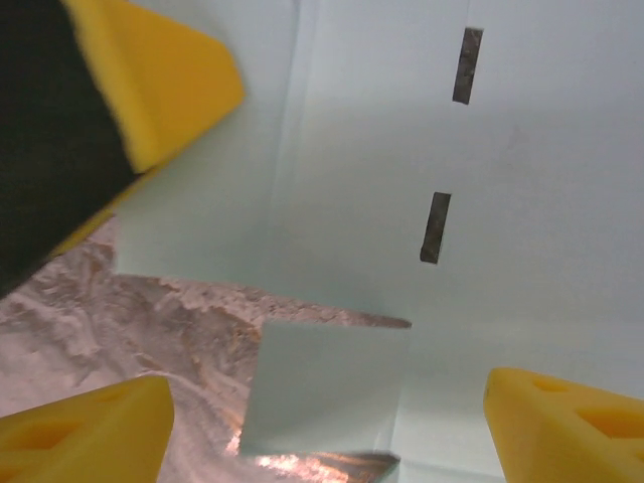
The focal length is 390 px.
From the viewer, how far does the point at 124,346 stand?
0.594 ft

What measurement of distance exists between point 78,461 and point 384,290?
0.345ft

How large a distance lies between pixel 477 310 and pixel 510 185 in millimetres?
44

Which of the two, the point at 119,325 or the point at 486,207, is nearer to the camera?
the point at 486,207

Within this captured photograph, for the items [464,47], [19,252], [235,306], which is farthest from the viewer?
[235,306]

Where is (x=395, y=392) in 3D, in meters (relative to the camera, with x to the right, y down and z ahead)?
(0.026, 0.055, 0.142)

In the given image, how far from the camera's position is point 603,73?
12.0 centimetres

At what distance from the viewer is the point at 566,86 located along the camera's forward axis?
12.3cm

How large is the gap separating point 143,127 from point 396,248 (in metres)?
0.092

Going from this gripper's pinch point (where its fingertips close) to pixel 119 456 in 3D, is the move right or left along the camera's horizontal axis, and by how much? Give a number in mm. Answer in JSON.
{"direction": "left", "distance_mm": 39}

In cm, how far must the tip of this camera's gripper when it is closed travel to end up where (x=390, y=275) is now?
6.0

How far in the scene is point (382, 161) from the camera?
133 millimetres

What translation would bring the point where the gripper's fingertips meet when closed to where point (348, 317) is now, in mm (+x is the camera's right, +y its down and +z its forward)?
(9, -6, 61)

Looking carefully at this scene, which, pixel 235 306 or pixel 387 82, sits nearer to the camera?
pixel 387 82

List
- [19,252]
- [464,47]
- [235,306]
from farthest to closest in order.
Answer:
[235,306] → [464,47] → [19,252]

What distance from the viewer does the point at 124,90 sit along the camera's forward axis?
0.073 meters

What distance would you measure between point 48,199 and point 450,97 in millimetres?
116

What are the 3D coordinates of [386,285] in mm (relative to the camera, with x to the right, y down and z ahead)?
(23, 16, 144)

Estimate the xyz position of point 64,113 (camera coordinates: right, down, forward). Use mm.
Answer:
(-47, -23, 70)

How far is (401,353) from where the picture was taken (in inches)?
5.52

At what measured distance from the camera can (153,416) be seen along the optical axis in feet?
0.281

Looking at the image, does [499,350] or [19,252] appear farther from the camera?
[499,350]

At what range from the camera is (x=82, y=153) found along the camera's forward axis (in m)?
0.072

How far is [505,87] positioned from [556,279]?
0.066 metres

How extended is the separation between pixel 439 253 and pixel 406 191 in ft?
0.081

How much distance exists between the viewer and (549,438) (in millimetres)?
69

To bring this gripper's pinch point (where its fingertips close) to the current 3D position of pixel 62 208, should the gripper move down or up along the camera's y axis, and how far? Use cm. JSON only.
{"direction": "up", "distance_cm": 4.2}
